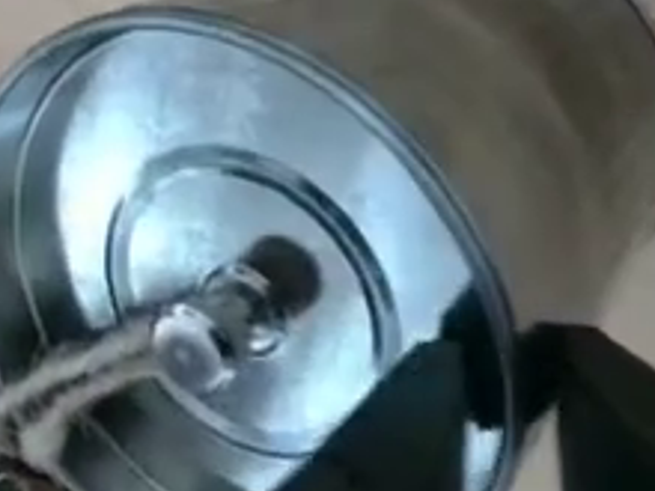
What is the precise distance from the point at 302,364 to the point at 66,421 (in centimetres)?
3.2

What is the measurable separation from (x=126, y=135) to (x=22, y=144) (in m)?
0.014

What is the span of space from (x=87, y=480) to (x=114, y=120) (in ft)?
0.155

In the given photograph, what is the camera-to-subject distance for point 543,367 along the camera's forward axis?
9.9 cm

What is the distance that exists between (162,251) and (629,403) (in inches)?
2.21

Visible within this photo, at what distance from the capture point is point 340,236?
10.1 cm

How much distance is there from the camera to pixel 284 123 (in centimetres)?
9.8

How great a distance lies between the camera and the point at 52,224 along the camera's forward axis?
4.68 inches

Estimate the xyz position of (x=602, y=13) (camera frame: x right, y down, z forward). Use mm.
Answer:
(40, -34, 135)

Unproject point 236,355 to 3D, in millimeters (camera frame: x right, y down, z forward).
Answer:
(-10, 12, 108)

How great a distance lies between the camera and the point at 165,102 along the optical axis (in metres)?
0.104

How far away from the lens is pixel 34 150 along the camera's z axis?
0.115 m

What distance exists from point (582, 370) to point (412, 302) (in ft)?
0.062

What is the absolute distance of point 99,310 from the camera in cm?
12.1

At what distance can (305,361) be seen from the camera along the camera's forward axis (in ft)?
0.361

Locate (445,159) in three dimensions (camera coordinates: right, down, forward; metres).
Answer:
(0.011, -0.008, 0.090)

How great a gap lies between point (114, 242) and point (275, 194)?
0.080 feet

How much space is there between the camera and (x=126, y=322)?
0.118 m
